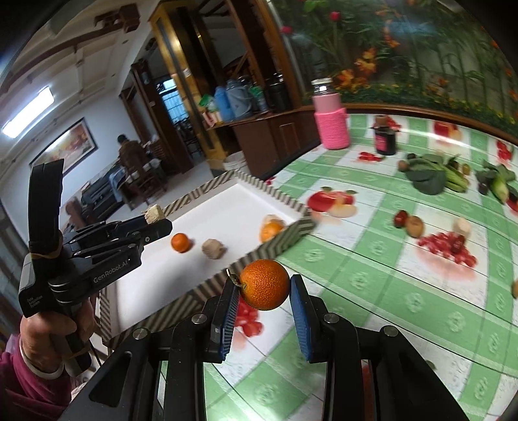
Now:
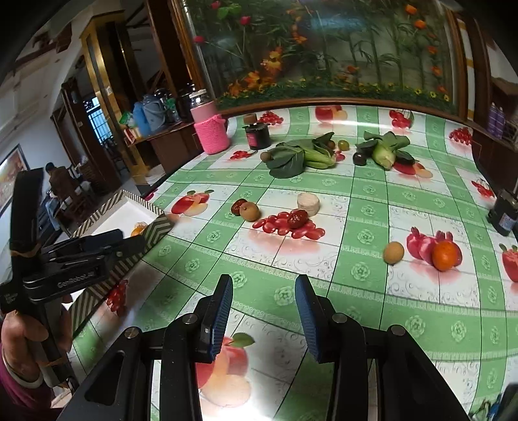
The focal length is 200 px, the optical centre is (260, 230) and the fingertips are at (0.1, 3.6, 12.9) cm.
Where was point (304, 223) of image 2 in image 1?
[461, 248]
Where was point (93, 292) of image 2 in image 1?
[198, 295]
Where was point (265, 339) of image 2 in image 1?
[443, 365]
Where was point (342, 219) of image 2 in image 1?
[484, 249]
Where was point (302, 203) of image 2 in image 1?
[461, 227]
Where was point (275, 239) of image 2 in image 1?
[440, 261]
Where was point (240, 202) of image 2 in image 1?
[403, 214]
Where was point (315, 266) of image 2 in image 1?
[474, 293]
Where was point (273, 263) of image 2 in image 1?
[445, 287]
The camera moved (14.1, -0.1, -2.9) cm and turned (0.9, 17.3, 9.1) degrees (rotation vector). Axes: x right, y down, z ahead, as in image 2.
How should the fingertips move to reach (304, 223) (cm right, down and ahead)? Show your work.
In image 1: (461, 248)
Lens distortion: too large to triangulate
Depth by eye ~ 24.9 cm
Right of the camera = (x - centre x) * depth / focal length = (304 - 260) * 24.9 / 200 = 5.5 cm
Down from the camera = (y - centre y) * depth / focal length = (223 - 230) * 24.9 / 200 = -0.9 cm
From the fingertips = (right, down, depth) - fingertips = (5.5, -0.9, 24.9) - (0.1, 3.6, 12.9) = (5.4, -4.5, 12.0) cm
Is that point where the fingertips would close? no
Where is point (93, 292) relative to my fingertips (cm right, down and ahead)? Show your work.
In image 1: (198, 295)
Lens distortion: too large to triangulate
Depth by eye ~ 20.7 cm
Right of the camera ~ -24.6 cm
Down from the camera ~ 9.1 cm
From the fingertips = (right, down, depth) - fingertips = (-24.6, 9.1, 20.7) - (0.1, 3.6, 12.9) = (-24.7, 5.5, 7.8) cm
Is that point where the fingertips would close? no
